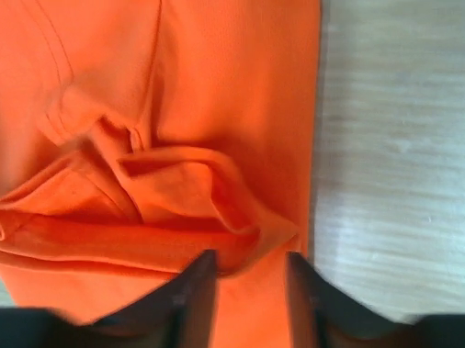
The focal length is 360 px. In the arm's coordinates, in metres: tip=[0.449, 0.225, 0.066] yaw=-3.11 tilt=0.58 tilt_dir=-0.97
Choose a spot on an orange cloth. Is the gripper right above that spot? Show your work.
Orange cloth: pixel (140, 121)
Spot straight below the gripper: (260, 242)
Gap right in the image ≈ -0.060 m
Gap up in the image ≈ 0.049 m
Image right, in the arm's axes = (cos(yaw), sin(yaw)) = (cos(-3.11), sin(-3.11)) = (-1.000, -0.032)
Image up, in the arm's axes = (-sin(yaw), cos(yaw)) = (0.032, -1.000)
Move = gap right × image right + gap up × image up = -0.060 × (-1.000, -0.032) + 0.049 × (0.032, -1.000) = (0.062, -0.047) m
Goal = tip + move = (0.449, 0.225) + (0.062, -0.047) = (0.511, 0.178) m
Distance to move = √(0.062² + (-0.047)²) = 0.078 m
Lined up (within 0.02 m)? 0.078 ≥ 0.02, so no
